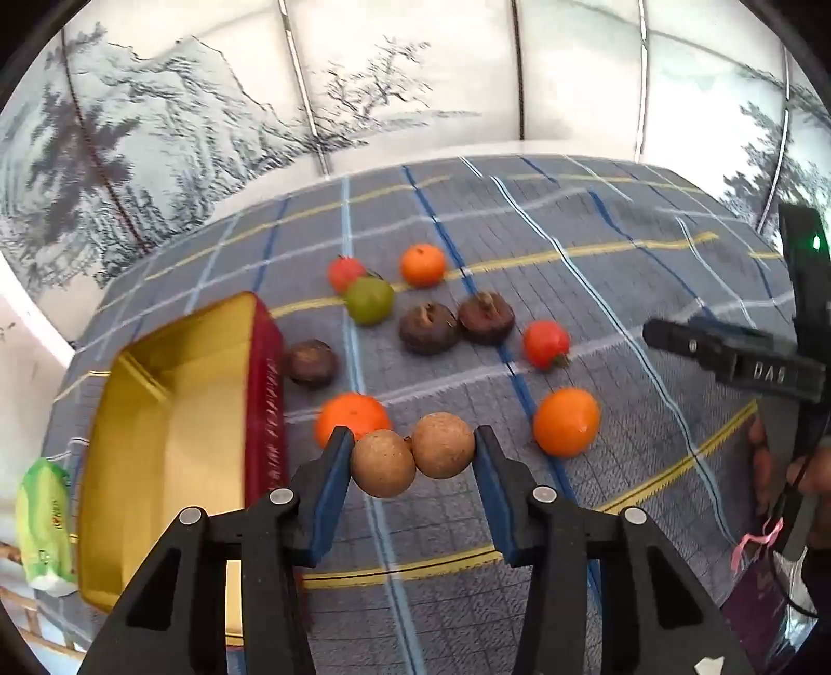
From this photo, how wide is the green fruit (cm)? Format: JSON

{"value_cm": 3.6}

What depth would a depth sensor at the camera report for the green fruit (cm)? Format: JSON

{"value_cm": 22.8}

